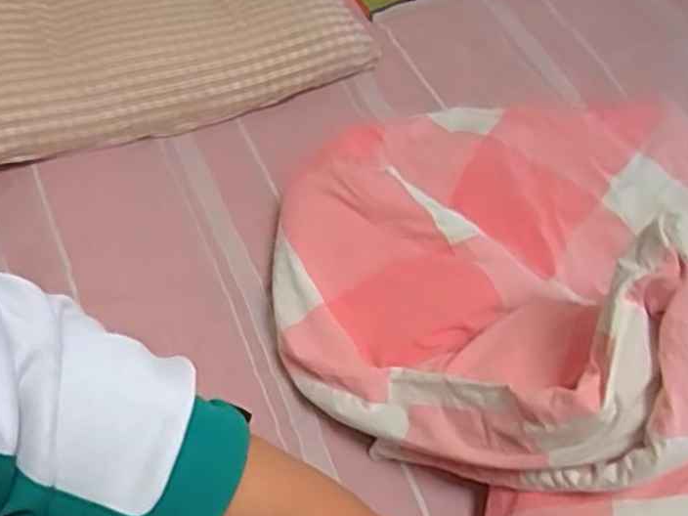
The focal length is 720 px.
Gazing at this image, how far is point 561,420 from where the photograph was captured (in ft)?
2.092

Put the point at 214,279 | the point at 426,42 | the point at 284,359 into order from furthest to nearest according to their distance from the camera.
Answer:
the point at 426,42, the point at 214,279, the point at 284,359

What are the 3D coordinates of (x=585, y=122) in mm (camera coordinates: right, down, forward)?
(359, -202, 1112)

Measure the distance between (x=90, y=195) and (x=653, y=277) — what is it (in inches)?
31.35

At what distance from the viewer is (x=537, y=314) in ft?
2.693

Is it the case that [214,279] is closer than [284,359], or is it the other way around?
[284,359]

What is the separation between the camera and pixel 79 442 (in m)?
0.309

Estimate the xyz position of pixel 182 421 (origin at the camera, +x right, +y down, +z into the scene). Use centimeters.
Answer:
(-7.5, 7.6, 32.9)

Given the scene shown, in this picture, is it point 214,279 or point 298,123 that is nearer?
point 214,279

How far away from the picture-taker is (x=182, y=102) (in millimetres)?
1110

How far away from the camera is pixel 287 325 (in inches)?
35.08

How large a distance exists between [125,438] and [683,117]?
3.706ft

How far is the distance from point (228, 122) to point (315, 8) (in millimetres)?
246

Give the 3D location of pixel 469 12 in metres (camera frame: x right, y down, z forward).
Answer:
(0.224, -0.443, 1.328)

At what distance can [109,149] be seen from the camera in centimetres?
109.2

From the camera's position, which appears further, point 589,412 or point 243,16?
point 243,16

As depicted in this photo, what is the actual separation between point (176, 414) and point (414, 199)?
656mm

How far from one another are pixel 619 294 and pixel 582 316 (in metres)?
0.156

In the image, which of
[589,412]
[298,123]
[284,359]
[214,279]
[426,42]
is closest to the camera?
[589,412]

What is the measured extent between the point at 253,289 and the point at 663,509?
1.812ft

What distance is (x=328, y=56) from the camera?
1177 mm

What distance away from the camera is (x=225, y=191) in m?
1.112

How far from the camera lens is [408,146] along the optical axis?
106.0 centimetres
